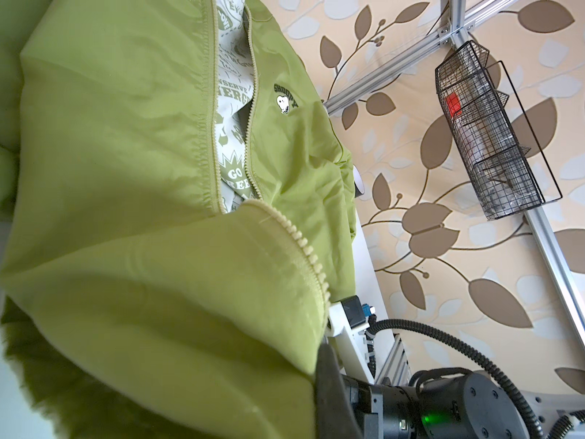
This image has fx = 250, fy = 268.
* **viewer distance to point <561, 289>:** 0.499m.
* **depth of point <451, 89>:** 0.611m.
* **point <131, 32> range from camera:** 0.197m.
